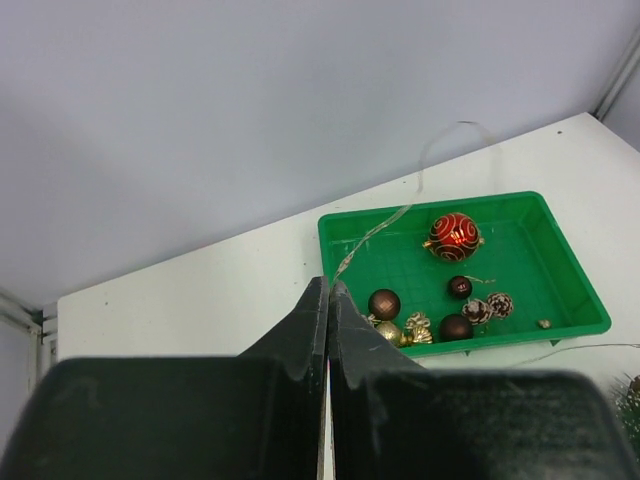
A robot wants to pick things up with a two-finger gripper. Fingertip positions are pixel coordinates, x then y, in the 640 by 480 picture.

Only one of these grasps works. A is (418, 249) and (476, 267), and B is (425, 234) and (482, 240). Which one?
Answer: B

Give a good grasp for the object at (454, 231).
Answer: [[426, 230], [482, 249]]

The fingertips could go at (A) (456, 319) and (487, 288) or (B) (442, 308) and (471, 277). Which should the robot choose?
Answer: B

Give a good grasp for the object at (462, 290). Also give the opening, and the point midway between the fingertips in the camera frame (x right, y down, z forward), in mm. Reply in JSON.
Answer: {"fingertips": [[440, 284], [475, 300]], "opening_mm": 57, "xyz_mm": [205, 80, 604]}

